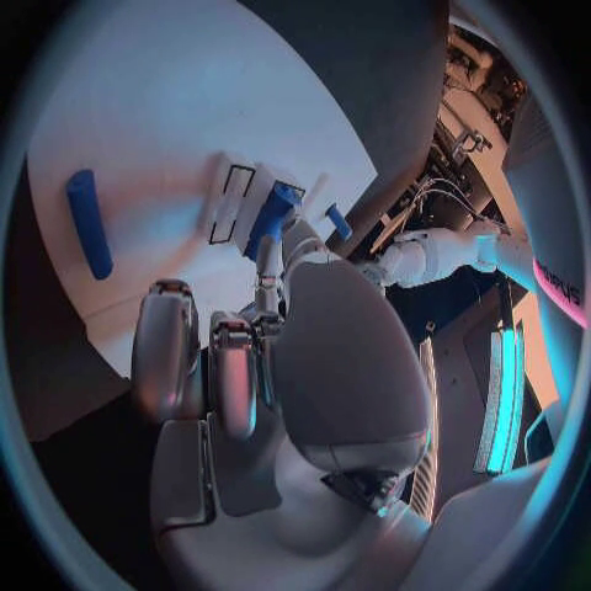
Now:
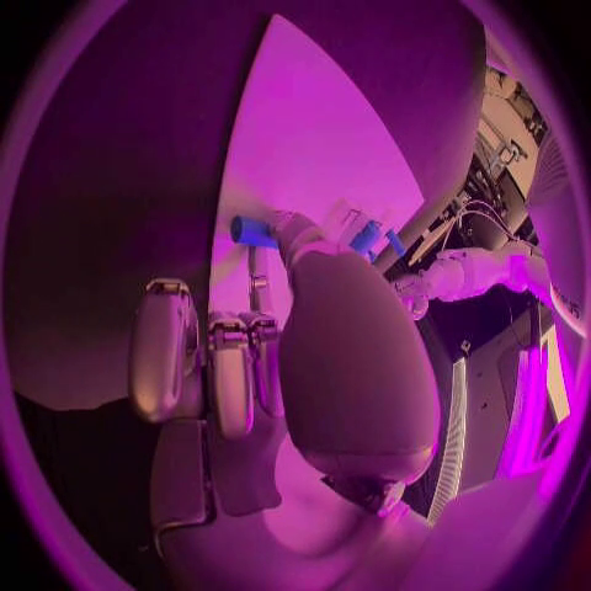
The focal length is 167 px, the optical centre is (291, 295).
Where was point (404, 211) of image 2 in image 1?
[350, 183]
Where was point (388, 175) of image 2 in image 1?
[307, 118]
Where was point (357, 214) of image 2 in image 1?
[252, 175]
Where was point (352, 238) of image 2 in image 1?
[257, 213]
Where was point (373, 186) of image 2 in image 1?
[281, 134]
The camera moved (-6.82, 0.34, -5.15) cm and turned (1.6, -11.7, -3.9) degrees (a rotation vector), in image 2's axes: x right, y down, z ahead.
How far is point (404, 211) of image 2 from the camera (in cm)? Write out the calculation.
Match in image 1: (350, 183)
Lens distortion: too large to triangulate
Depth ≈ 24.9 cm
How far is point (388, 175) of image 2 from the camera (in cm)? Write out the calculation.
Match in image 1: (307, 118)
Lens distortion: too large to triangulate
Depth ≈ 14.8 cm
